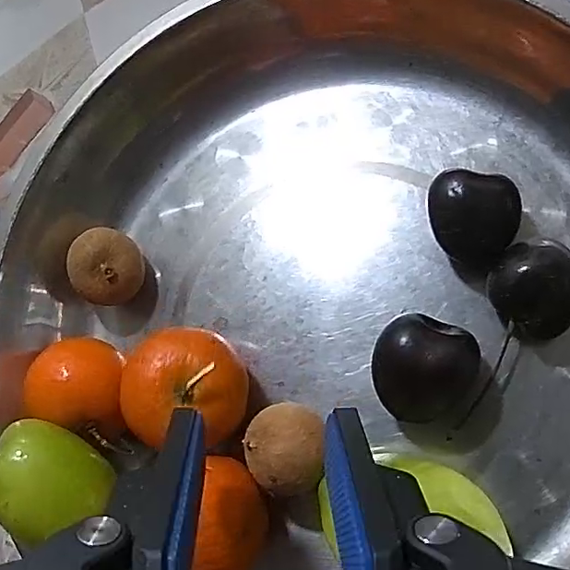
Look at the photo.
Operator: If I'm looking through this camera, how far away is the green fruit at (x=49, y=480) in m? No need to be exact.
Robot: roughly 0.13 metres
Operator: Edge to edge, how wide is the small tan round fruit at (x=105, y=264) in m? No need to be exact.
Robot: roughly 0.03 metres
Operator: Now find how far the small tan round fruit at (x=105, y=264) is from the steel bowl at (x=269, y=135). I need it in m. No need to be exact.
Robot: roughly 0.07 metres
